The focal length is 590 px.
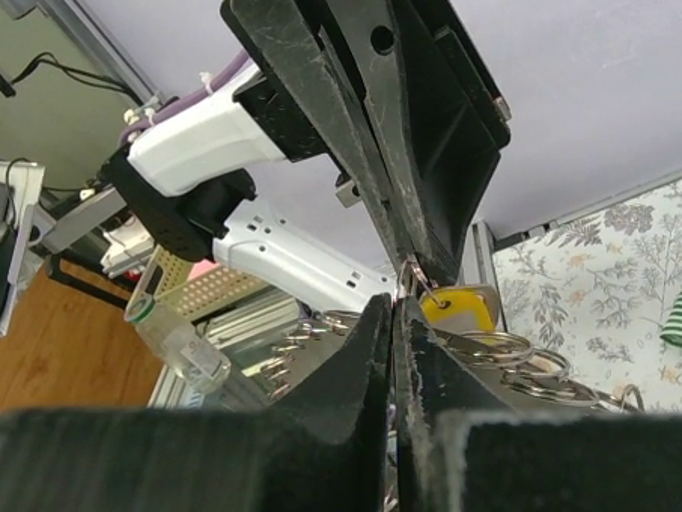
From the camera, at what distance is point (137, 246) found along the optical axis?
1415mm

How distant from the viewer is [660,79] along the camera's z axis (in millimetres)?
674

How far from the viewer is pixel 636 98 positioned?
693 mm

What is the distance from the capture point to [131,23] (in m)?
0.699

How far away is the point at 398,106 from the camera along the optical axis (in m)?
0.180

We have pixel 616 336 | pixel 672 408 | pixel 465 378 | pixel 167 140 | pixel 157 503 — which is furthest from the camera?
pixel 616 336

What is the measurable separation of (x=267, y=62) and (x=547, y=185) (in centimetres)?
65.8

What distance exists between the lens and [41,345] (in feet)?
7.083

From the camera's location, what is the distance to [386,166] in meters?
0.179

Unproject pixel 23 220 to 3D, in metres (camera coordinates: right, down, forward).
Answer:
(-0.313, -0.036, 0.612)

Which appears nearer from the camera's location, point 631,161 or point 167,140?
point 167,140

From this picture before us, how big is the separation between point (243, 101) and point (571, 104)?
1.654 feet

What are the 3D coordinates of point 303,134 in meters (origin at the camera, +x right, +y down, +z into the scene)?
(-0.021, -0.071, 0.345)

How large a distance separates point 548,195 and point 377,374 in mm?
764

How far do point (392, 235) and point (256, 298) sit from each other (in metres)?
0.876

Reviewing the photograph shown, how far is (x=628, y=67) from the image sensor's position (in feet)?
2.196

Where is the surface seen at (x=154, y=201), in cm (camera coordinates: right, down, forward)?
(-15.5, -4.7, 50.9)

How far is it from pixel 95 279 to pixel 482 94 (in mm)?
1732

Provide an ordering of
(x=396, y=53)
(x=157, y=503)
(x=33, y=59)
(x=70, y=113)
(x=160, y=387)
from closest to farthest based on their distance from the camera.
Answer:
1. (x=157, y=503)
2. (x=396, y=53)
3. (x=33, y=59)
4. (x=160, y=387)
5. (x=70, y=113)

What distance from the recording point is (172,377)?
99.3 centimetres

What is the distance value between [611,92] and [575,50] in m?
0.076

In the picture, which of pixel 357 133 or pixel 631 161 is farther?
pixel 631 161

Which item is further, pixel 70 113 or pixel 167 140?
pixel 70 113
